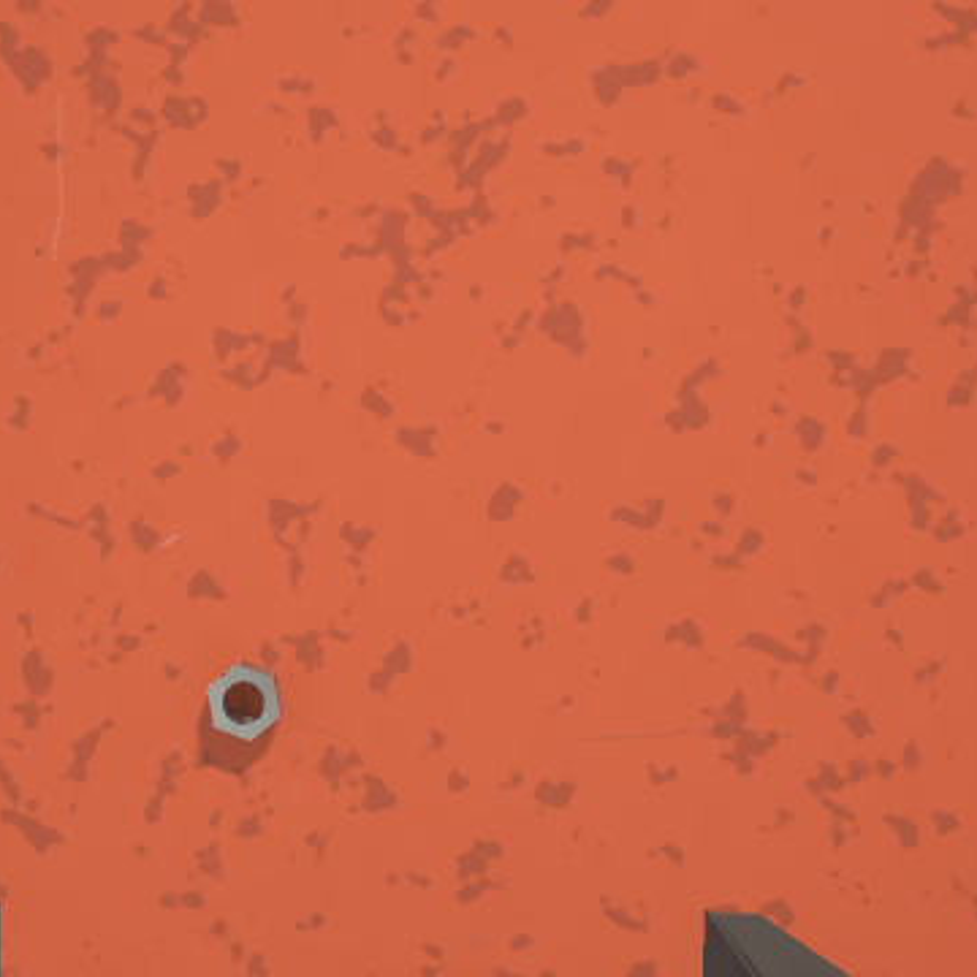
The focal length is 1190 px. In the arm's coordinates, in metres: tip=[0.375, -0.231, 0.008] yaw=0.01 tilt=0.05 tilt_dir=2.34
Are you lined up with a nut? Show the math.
Nut: pixel (234, 720)
Spot straight below the gripper: (364, 790)
Offset right in the picture ≈ -0.025 m
Offset up in the picture ≈ 0.014 m
Picture right, in the arm's axes = (cos(yaw), sin(yaw)) = (cos(0.01), sin(0.01)) = (1.000, 0.010)
Picture up, in the arm's axes = (-sin(yaw), cos(yaw)) = (-0.010, 1.000)
Move = offset right × picture right + offset up × picture up = -0.025 × (1.000, 0.010) + 0.014 × (-0.010, 1.000) = (-0.025, 0.014) m
Goal = tip + move = (0.375, -0.231) + (-0.025, 0.014) = (0.350, -0.217) m
Length of the move = √((-0.025)² + 0.014²) = 0.029 m
Lined up (within 0.02 m)? 0.029 ≥ 0.02, so no
